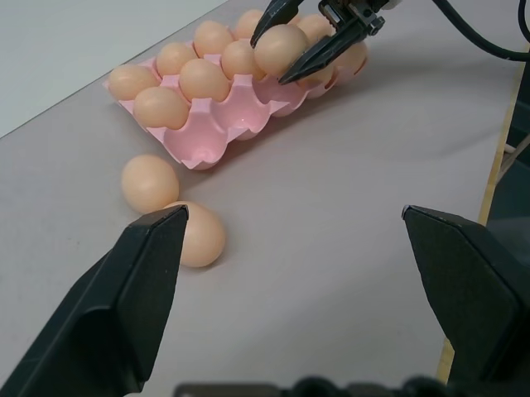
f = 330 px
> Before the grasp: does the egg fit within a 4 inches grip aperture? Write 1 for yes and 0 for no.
1
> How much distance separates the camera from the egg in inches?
10.0 inches.
